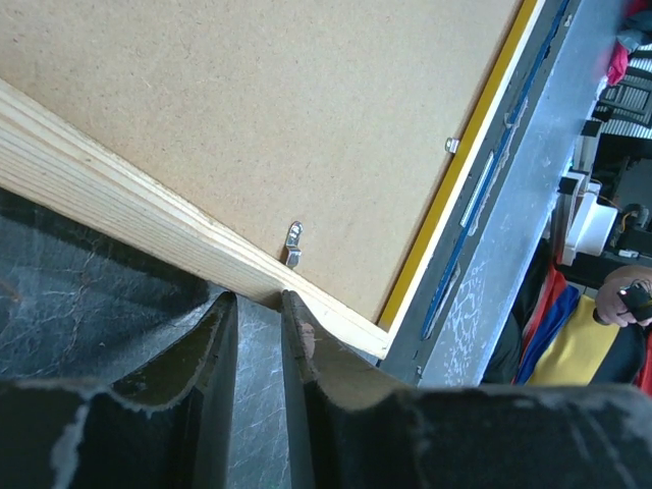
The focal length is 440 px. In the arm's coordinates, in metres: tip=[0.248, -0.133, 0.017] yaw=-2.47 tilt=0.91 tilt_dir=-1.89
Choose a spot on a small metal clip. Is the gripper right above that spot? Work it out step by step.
Small metal clip: pixel (293, 254)
Spot straight below the gripper: (257, 300)
Gap right in the image ≈ 0.023 m
Gap up in the image ≈ 0.007 m
Image right, in the arm's axes = (cos(yaw), sin(yaw)) = (cos(-2.47), sin(-2.47)) = (-0.783, -0.622)
Image up, in the arm's axes = (-sin(yaw), cos(yaw)) = (0.622, -0.783)
Move = gap right × image right + gap up × image up = 0.023 × (-0.783, -0.622) + 0.007 × (0.622, -0.783) = (-0.014, -0.020) m
Target = tip + move = (0.248, -0.133) + (-0.014, -0.020) = (0.234, -0.153) m
Distance to move = √((-0.014)² + (-0.020)²) = 0.024 m
Lined up (within 0.02 m)? 0.024 ≥ 0.02, so no
